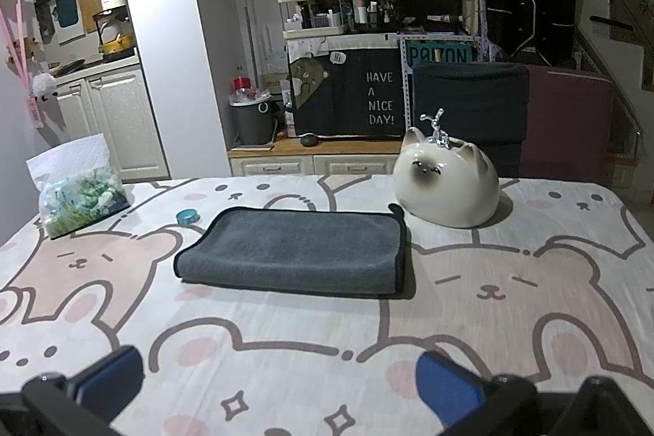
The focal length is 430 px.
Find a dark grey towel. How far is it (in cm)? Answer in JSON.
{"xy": [348, 255], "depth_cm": 54.6}
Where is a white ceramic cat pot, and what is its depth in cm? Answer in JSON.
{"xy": [446, 180], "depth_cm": 55.8}
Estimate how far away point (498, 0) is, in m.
1.520
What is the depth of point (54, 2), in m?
2.548
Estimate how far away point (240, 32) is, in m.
2.414
